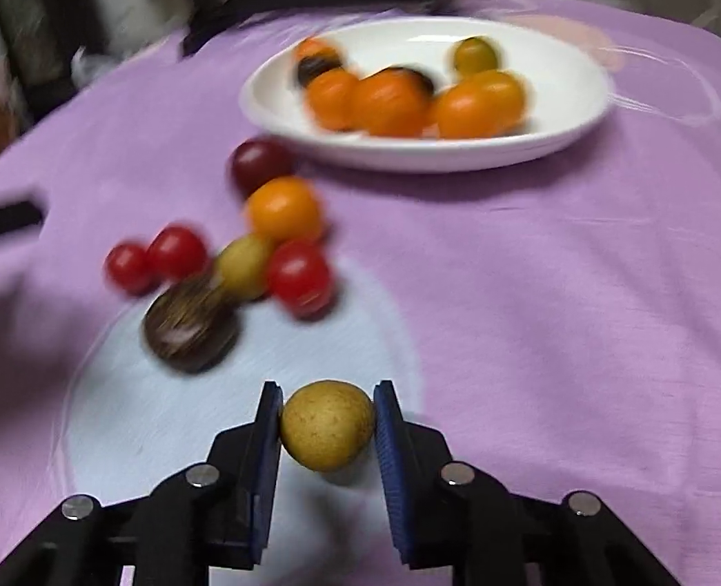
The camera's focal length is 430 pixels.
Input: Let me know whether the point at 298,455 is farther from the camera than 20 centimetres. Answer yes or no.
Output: no
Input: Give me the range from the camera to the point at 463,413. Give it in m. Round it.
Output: about 0.14 metres
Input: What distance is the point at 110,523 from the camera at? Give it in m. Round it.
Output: about 0.06 metres
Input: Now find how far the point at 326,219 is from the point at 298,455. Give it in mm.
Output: about 133 millimetres
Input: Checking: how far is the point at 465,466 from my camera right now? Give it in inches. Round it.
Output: about 3 inches
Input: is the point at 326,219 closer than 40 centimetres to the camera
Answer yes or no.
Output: yes
